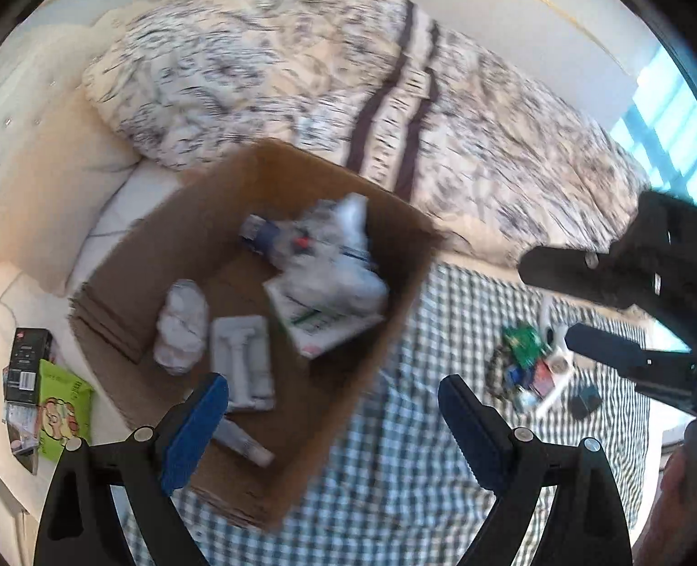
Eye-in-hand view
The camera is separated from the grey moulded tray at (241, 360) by 26.7 centimeters.
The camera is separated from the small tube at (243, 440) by 22.5 centimeters.
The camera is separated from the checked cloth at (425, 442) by 26.8 centimeters.
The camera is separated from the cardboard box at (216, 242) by 29.3 centimeters.
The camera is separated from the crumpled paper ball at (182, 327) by 25.2 centimeters.
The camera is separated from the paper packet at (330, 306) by 22.6 centimeters.
